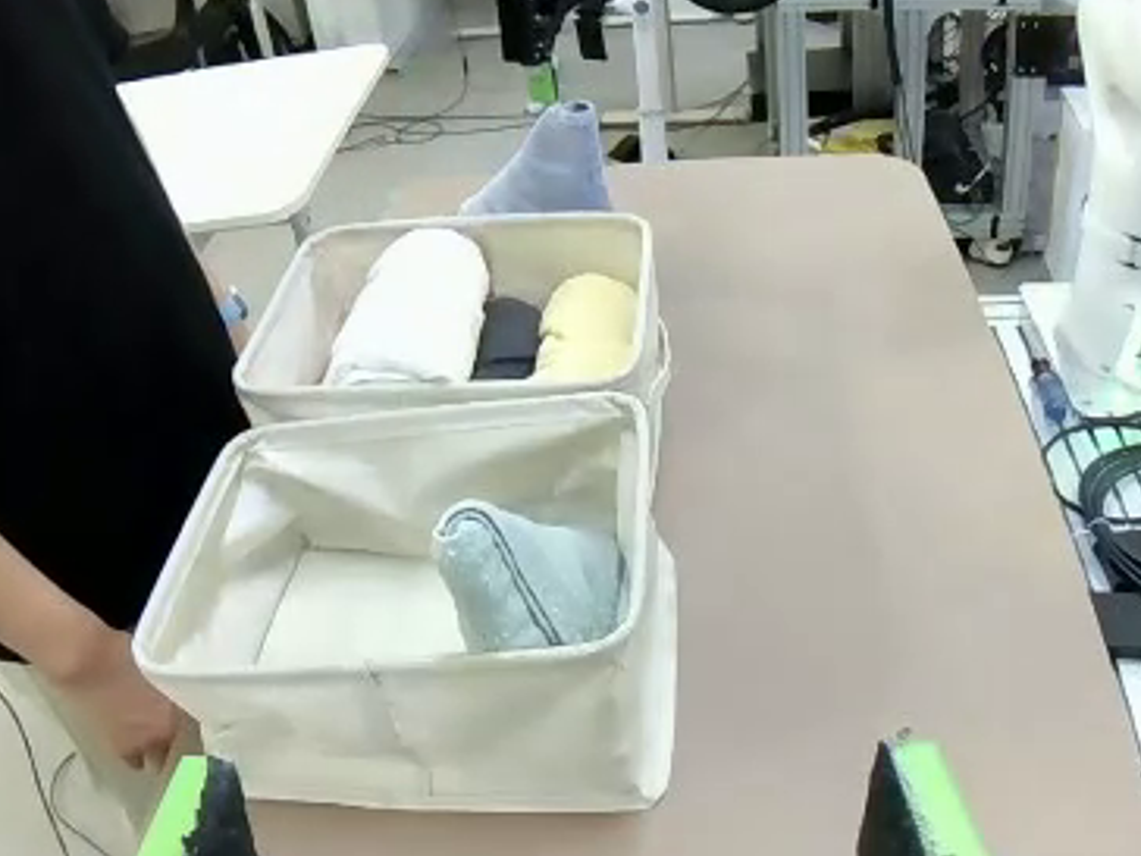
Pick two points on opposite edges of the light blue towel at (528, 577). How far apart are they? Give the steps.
Actual size ≈ 6.4 cm
Opposite edges: (528, 518), (528, 647)
Size in the image = 647 - 518 = 129 px
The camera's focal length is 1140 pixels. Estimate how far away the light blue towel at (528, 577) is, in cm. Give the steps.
Depth = focal length * actual size / size in the image = 1140 * 6.4 / 129 = 56.6 cm
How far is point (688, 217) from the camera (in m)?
1.127
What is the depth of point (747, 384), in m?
0.907
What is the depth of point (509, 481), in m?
0.733
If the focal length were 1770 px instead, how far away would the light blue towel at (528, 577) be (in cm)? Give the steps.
Depth = focal length * actual size / size in the image = 1770 * 6.4 / 129 = 87.8 cm
